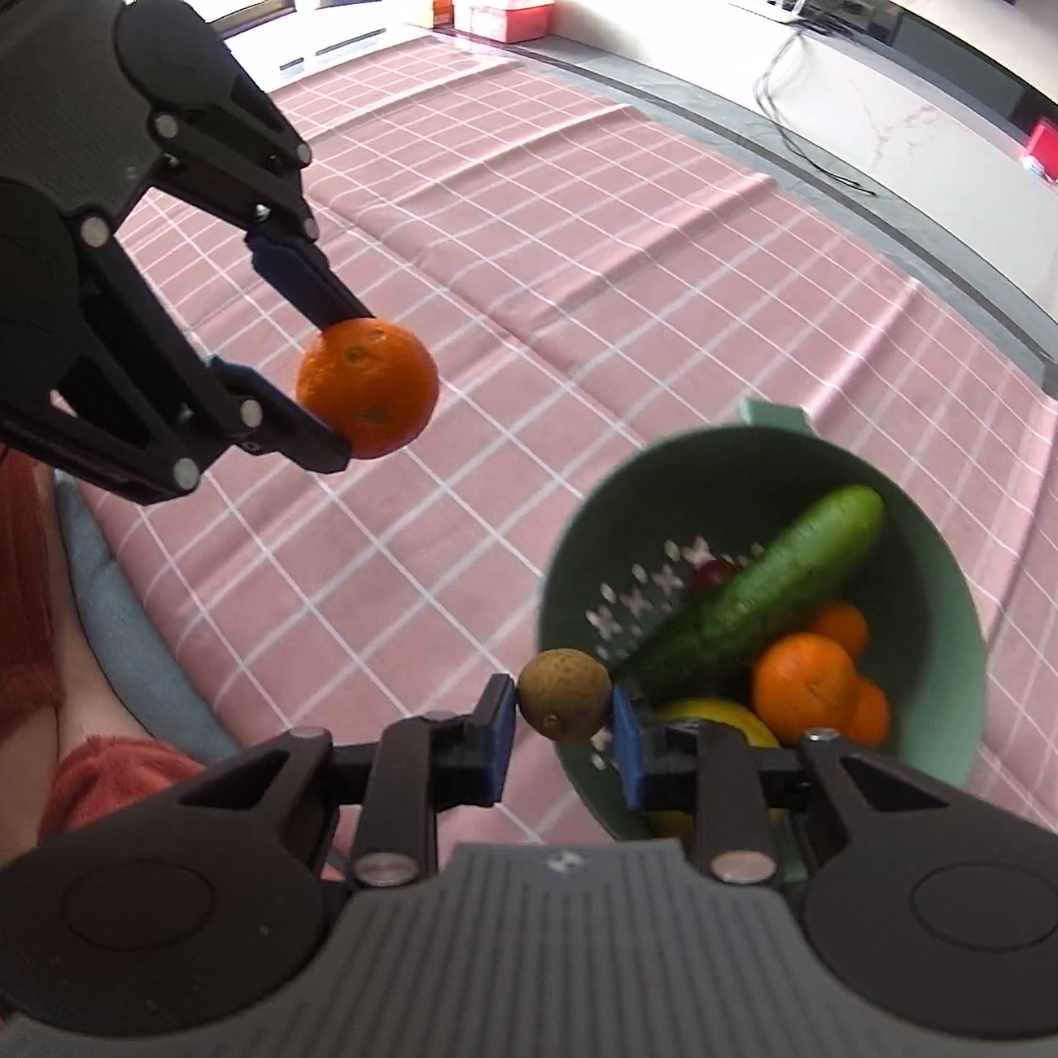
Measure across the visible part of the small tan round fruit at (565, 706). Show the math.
True size ≈ 2.4 cm
Opposite edges: (565, 649), (565, 742)
Apparent size = 742 - 649 = 93 px
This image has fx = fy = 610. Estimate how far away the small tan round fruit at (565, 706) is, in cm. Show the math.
Depth = focal length · true size / apparent size = 610 · 2.4 / 93 = 15.7 cm
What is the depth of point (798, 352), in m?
0.386
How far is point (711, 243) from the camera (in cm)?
42.7
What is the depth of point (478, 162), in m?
0.449
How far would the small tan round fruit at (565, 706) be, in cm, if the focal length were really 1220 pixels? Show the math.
Depth = focal length · true size / apparent size = 1220 · 2.4 / 93 = 31.5 cm
